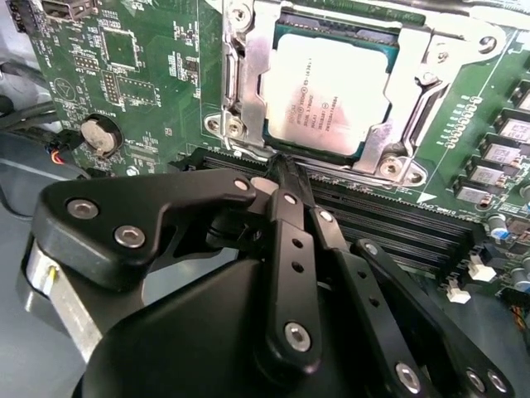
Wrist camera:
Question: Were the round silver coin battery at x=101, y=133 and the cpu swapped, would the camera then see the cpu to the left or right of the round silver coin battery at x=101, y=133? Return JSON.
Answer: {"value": "left"}

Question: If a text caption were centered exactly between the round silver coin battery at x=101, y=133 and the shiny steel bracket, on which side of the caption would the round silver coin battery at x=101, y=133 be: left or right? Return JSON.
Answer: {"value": "left"}

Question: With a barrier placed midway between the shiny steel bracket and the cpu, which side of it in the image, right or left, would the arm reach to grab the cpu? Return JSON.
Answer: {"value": "right"}

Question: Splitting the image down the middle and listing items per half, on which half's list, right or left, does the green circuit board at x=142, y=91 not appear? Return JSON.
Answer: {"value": "right"}

